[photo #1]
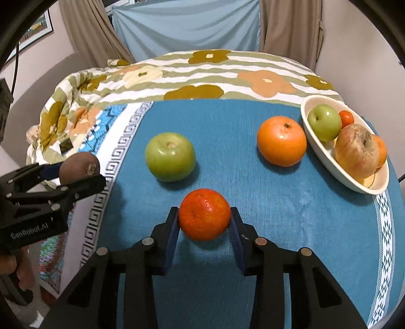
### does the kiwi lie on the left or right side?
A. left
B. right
A

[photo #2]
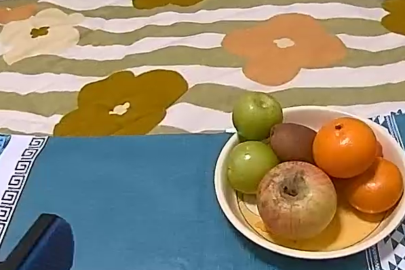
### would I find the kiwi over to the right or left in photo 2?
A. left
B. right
B

